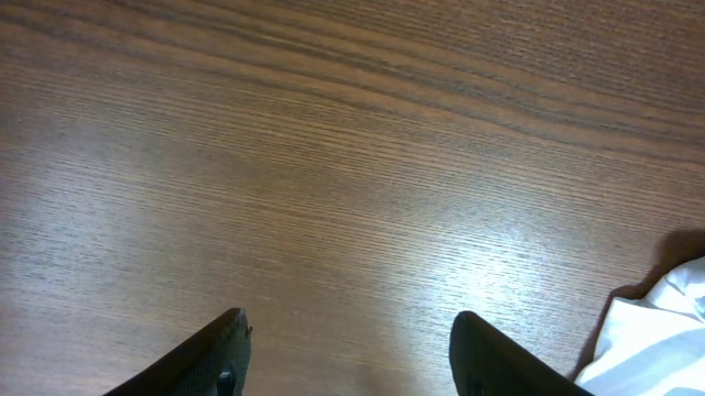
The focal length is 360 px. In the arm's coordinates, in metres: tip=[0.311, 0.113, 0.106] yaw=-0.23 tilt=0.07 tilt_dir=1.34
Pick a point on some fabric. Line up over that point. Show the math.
Fabric: pixel (650, 350)
Where the gripper would land: (350, 185)
Error right in the image ≈ 0.195 m
Error up in the image ≈ -0.108 m
Image right, in the arm's axes = (cos(yaw), sin(yaw)) = (cos(-0.23), sin(-0.23)) = (0.974, -0.228)
Image up, in the arm's axes = (-sin(yaw), cos(yaw)) = (0.228, 0.974)
Move = error right * image right + error up * image up = 0.195 * (0.974, -0.228) + (-0.108) * (0.228, 0.974) = (0.165, -0.150) m
Goal = tip + move = (0.311, 0.113) + (0.165, -0.150) = (0.476, -0.037) m
Distance to move = sqrt(0.165^2 + (-0.150)^2) = 0.223 m
Lined up to begin with (within 0.02 m)? 0.223 >= 0.02, so no
